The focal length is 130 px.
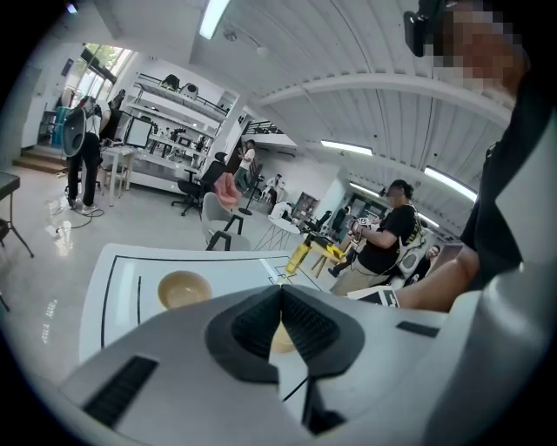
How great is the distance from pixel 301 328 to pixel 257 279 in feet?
1.302

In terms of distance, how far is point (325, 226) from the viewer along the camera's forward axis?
179.67 inches

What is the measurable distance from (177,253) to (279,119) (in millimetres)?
3981

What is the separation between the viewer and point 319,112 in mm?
2022

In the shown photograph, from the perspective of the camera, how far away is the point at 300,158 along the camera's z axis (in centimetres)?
484.1

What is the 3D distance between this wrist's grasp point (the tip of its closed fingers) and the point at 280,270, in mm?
476

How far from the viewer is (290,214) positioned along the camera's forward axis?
15.442 ft

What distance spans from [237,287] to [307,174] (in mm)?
4896

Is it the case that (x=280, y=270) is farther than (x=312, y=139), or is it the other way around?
(x=312, y=139)

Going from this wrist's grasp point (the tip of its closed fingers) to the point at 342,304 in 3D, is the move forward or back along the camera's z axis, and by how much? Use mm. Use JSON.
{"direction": "back", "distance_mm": 34}

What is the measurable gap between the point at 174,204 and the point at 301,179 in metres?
4.115

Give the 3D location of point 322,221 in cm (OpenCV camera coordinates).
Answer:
(139.4, 3.0, 404.7)

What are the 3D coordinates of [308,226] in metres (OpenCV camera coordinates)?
(1.029, 0.211, 4.431)

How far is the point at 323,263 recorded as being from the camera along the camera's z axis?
148.0 cm

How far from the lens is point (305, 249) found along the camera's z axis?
538mm

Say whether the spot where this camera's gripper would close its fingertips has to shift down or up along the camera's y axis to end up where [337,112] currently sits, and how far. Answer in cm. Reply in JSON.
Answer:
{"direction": "up", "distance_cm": 211.8}

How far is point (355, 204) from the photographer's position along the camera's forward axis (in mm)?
4699

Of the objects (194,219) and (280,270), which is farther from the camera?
(194,219)

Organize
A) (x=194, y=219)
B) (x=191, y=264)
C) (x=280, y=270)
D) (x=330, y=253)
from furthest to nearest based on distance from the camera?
(x=194, y=219) > (x=330, y=253) > (x=280, y=270) > (x=191, y=264)

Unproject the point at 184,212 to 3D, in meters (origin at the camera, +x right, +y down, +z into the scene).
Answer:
(-1.541, -0.141, 1.875)

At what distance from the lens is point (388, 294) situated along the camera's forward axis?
16.2 centimetres

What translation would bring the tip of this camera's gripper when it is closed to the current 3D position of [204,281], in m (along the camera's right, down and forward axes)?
(-0.189, 0.095, 0.168)

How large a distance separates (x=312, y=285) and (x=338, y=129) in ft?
10.685

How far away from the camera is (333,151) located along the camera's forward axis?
3373 millimetres

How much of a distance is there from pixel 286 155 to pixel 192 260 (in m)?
5.590

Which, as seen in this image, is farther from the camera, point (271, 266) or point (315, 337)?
point (271, 266)

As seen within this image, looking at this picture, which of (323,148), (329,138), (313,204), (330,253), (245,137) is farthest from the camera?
(245,137)
